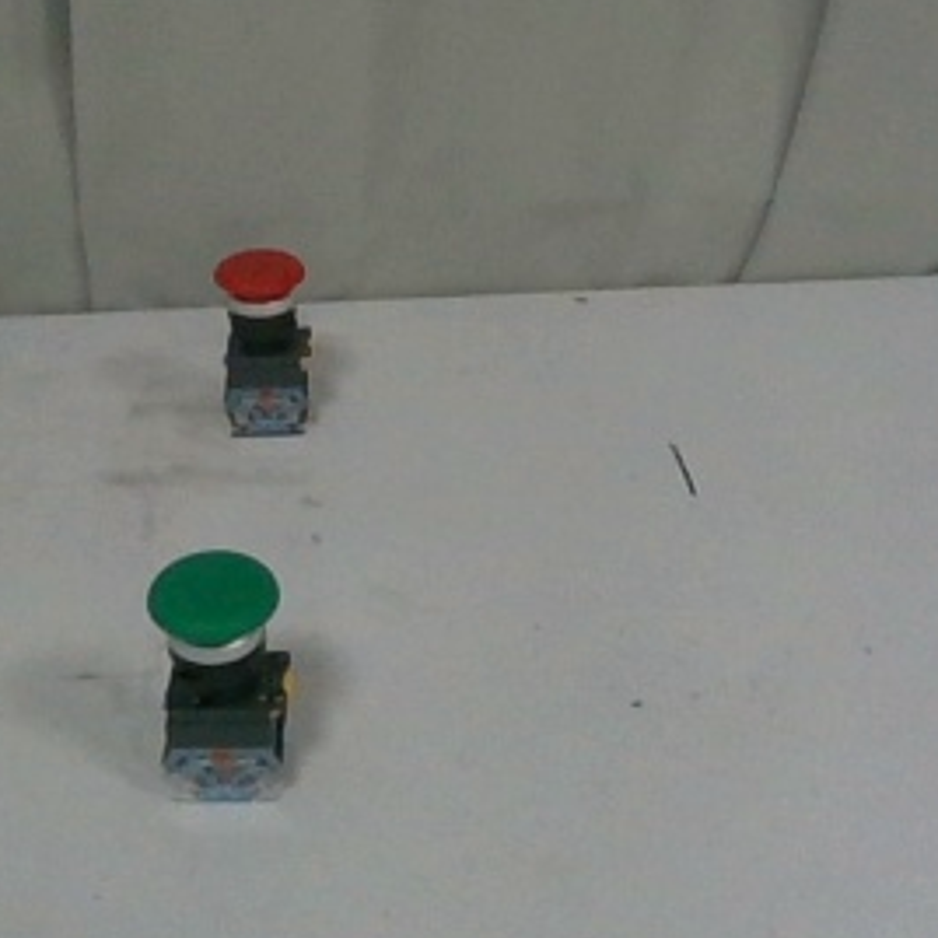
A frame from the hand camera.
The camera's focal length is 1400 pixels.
Width of the green-capped button located at [215, 596] please. No need to be exact.
Roughly 4 cm.
which one closer to camera, the green-capped button located at [215, 596] or the red button located at [260, 274]?
The green-capped button.
